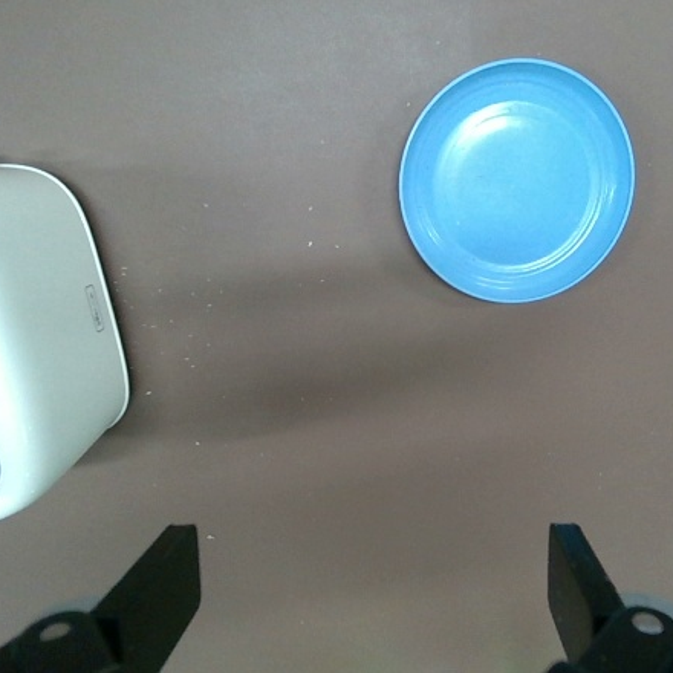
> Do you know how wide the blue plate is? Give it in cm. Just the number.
19.7
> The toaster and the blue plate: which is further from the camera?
blue plate
